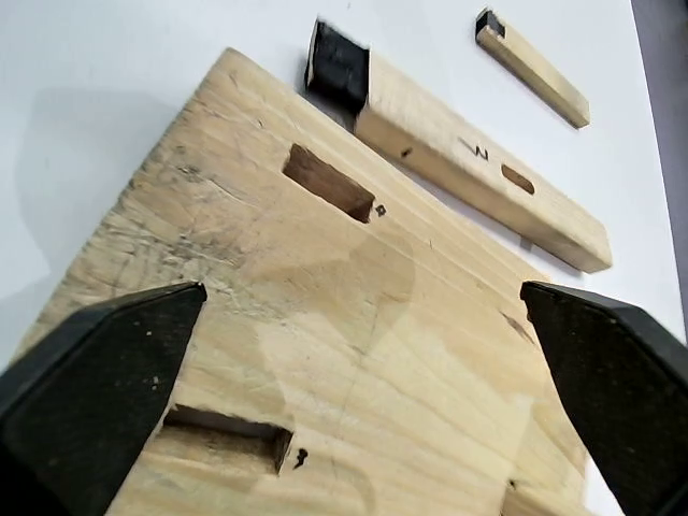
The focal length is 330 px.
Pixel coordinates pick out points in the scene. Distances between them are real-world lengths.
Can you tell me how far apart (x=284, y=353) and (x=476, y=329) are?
0.09m

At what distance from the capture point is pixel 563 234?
0.683ft

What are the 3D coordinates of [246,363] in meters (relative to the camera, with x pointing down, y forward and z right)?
(0.028, 0.100, -0.033)

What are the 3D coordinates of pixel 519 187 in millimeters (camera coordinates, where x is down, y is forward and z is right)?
(-50, 189, 95)

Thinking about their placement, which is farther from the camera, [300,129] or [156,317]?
[300,129]

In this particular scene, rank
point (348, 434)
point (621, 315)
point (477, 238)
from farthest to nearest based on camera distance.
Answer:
point (477, 238) > point (348, 434) > point (621, 315)

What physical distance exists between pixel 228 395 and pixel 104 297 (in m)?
0.04

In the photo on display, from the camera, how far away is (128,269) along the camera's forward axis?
3.56 inches

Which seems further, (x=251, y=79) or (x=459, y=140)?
(x=459, y=140)

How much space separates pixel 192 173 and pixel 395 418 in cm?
10.8

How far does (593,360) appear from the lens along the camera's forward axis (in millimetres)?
69

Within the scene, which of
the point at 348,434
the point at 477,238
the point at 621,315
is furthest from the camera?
the point at 477,238

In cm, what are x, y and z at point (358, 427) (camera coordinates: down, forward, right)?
(5.3, 11.2, 0.1)

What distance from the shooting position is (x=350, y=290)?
0.395ft

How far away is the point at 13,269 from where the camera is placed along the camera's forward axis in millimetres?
92

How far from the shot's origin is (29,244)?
0.10m

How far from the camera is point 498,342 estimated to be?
149 millimetres

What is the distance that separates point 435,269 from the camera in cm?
14.1

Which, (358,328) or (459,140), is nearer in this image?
(358,328)

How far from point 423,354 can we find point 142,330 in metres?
0.10

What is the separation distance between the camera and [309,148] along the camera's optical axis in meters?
0.12

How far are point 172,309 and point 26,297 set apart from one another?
0.166 feet

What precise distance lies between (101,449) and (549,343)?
0.10m
